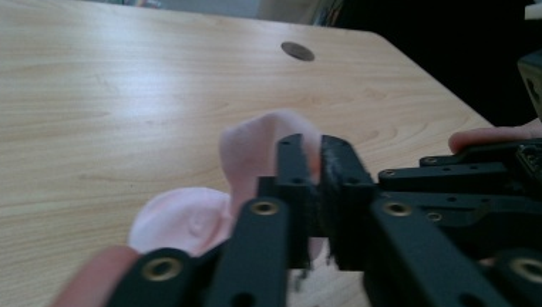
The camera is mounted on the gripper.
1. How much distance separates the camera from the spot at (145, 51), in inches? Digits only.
12.0
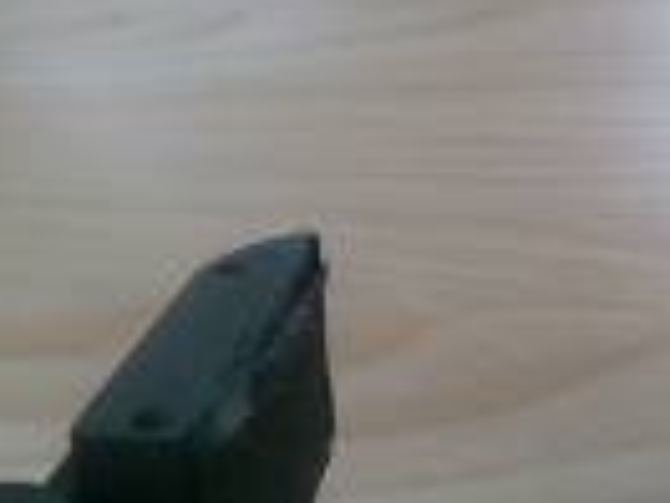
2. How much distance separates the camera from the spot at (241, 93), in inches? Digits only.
10.5
